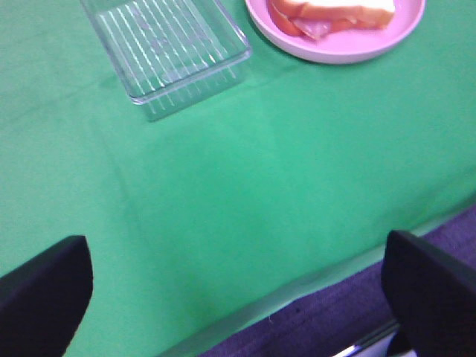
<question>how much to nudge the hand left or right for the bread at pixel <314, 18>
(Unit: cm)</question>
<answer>right 9.1 centimetres</answer>
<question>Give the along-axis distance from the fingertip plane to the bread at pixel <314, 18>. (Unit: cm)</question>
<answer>about 33.4 centimetres</answer>
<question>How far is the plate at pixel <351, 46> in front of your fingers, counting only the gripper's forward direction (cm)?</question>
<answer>about 34.0 centimetres</answer>
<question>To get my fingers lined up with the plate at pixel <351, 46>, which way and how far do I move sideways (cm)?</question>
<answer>right 13.7 centimetres</answer>
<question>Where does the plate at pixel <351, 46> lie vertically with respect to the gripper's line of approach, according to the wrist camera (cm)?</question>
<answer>up 4.6 centimetres</answer>
